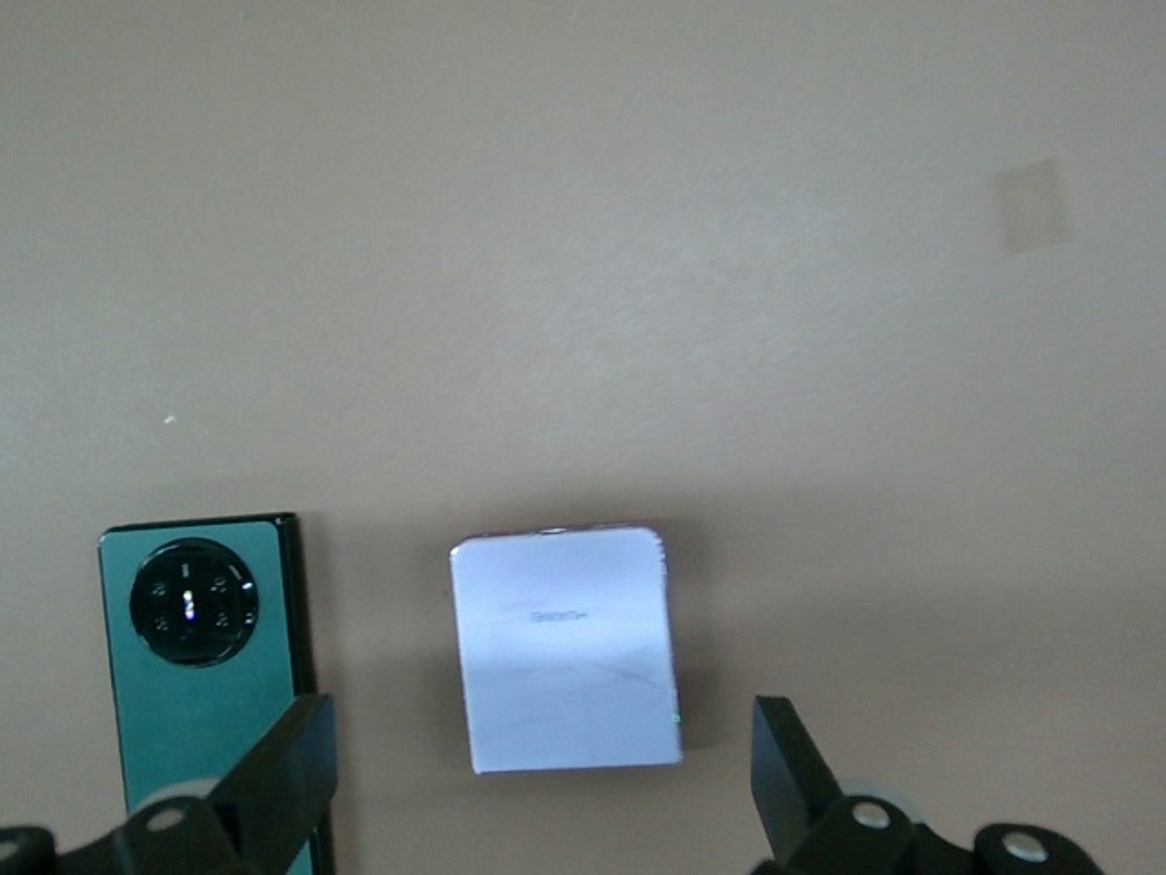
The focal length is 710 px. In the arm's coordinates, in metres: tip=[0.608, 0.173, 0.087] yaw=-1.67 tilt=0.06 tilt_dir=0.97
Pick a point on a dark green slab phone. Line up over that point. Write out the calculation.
Dark green slab phone: pixel (201, 666)
Spot straight below the gripper: (572, 608)
Offset right in the picture ≈ -0.136 m
Offset up in the picture ≈ -0.022 m
Picture right, in the arm's axes = (cos(yaw), sin(yaw)) = (cos(-1.67), sin(-1.67)) = (-0.099, -0.995)
Picture up, in the arm's axes = (-sin(yaw), cos(yaw)) = (0.995, -0.099)
Move = offset right × picture right + offset up × picture up = -0.136 × (-0.099, -0.995) + (-0.022) × (0.995, -0.099) = (-0.008, 0.137) m
Target = tip + move = (0.608, 0.173) + (-0.008, 0.137) = (0.600, 0.310) m
Distance to move = √((-0.008)² + 0.137²) = 0.137 m
Lined up before the move (within 0.02 m)? 0.137 ≥ 0.02, so no
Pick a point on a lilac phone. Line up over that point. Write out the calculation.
Lilac phone: pixel (567, 649)
Spot straight below the gripper: (572, 608)
Offset right in the picture ≈ -0.002 m
Offset up in the picture ≈ -0.014 m
Picture right, in the arm's axes = (cos(yaw), sin(yaw)) = (cos(-1.67), sin(-1.67)) = (-0.099, -0.995)
Picture up, in the arm's axes = (-sin(yaw), cos(yaw)) = (0.995, -0.099)
Move = offset right × picture right + offset up × picture up = -0.002 × (-0.099, -0.995) + (-0.014) × (0.995, -0.099) = (-0.014, 0.003) m
Target = tip + move = (0.608, 0.173) + (-0.014, 0.003) = (0.594, 0.176) m
Distance to move = √((-0.014)² + 0.003²) = 0.014 m
Lined up before the move (within 0.02 m)? 0.014 < 0.02, so yes
